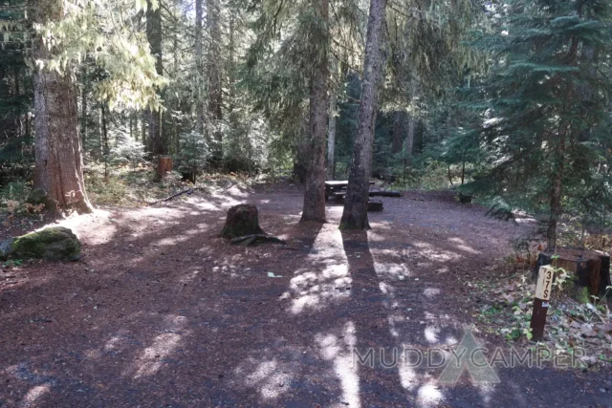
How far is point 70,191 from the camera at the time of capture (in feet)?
30.2

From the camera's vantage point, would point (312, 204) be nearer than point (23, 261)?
No

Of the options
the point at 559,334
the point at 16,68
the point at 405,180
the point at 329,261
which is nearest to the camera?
the point at 559,334

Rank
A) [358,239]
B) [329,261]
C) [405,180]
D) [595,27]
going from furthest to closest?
[405,180] → [358,239] → [329,261] → [595,27]

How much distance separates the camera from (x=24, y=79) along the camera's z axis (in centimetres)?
1288

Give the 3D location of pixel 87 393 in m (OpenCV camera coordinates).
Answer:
(-1.77, 1.53, 3.42)

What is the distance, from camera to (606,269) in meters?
5.72

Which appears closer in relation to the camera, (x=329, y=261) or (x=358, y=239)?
(x=329, y=261)

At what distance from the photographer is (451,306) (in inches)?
221

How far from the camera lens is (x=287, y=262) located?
7.70m

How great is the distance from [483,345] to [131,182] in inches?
563

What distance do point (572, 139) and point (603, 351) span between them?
3.32 metres

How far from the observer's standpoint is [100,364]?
388 centimetres

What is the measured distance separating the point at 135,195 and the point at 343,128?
15.3m

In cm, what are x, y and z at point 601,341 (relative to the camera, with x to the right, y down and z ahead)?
(312, 146, 447)

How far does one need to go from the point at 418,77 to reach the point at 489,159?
3.44 m

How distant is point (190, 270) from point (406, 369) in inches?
166

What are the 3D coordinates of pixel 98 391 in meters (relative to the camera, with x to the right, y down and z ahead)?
(-1.70, 1.53, 3.46)

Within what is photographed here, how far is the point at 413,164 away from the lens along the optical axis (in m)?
25.5

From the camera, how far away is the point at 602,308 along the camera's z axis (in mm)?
5211

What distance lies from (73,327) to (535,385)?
15.3 feet

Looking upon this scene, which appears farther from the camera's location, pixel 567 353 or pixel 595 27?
pixel 595 27

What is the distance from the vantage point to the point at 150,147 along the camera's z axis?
19406 millimetres
